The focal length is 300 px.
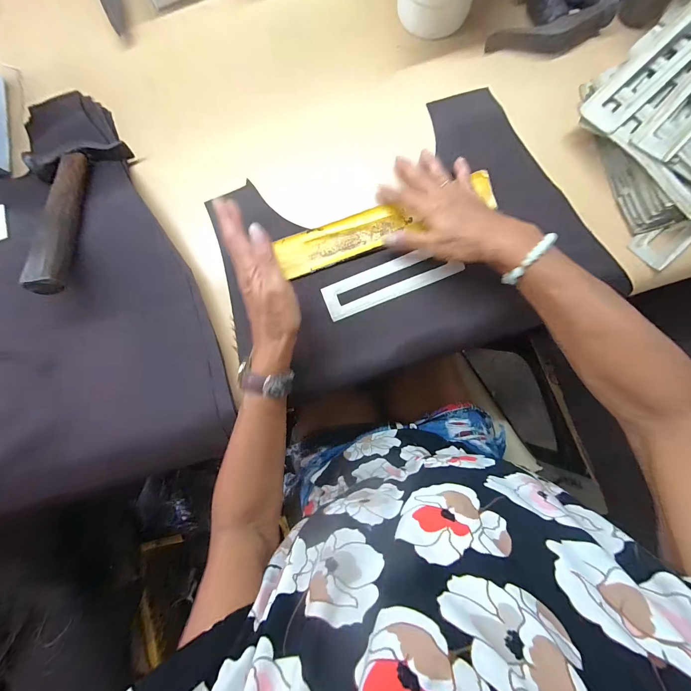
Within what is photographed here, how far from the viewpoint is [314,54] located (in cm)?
41.0

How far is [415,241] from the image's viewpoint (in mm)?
315

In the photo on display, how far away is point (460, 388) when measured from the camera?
1.637 feet

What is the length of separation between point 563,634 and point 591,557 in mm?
51

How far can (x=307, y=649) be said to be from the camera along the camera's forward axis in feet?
0.558

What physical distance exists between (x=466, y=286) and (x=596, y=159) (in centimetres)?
19.2

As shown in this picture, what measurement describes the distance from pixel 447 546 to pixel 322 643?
92 millimetres

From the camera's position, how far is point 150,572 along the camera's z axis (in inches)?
38.11

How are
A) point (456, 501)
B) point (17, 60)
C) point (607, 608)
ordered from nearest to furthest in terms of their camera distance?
1. point (607, 608)
2. point (456, 501)
3. point (17, 60)

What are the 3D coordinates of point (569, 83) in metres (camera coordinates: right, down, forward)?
(0.257, -0.300, 0.346)

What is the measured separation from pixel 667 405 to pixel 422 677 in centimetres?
24.2

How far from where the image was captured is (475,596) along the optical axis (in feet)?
0.562

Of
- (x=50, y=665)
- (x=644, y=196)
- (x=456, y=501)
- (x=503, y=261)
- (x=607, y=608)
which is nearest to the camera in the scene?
(x=607, y=608)

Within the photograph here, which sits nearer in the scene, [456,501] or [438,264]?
[456,501]

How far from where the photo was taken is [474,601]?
169 mm

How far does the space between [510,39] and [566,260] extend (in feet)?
0.957

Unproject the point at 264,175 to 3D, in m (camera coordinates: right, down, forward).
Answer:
(-0.128, -0.266, 0.475)

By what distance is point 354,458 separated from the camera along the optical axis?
42.5 centimetres

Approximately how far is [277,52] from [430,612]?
0.604 metres

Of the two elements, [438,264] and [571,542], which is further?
[438,264]

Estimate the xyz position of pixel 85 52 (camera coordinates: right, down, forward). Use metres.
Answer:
(-0.315, -0.355, 0.367)

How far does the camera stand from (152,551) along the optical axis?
982 mm

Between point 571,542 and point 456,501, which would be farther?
point 456,501
